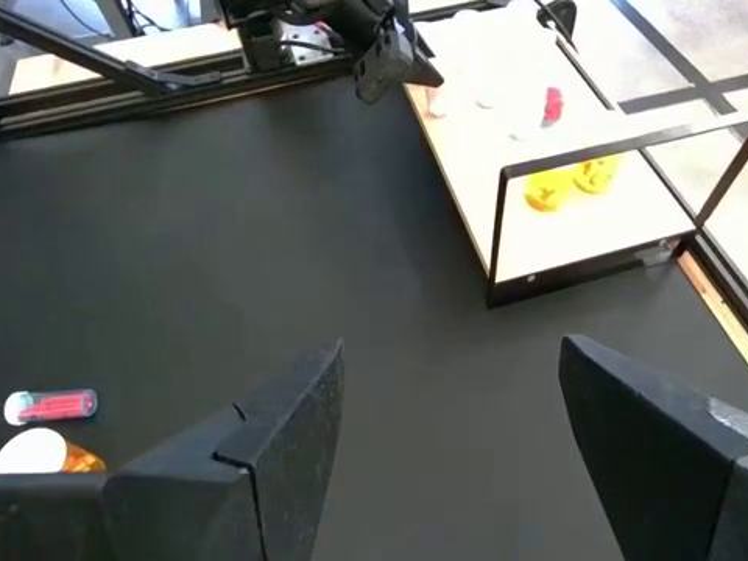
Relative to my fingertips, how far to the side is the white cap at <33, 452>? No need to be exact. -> Approximately 11 in to the left.
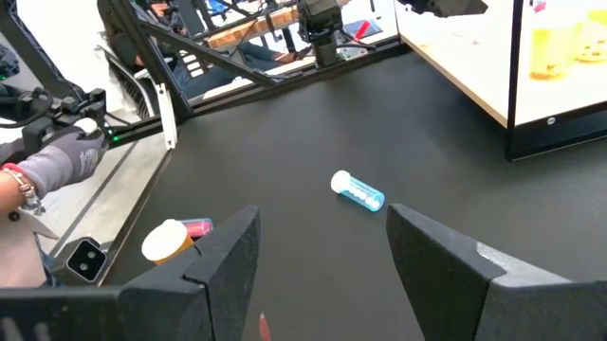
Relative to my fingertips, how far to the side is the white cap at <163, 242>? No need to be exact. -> Approximately 6 in to the left.
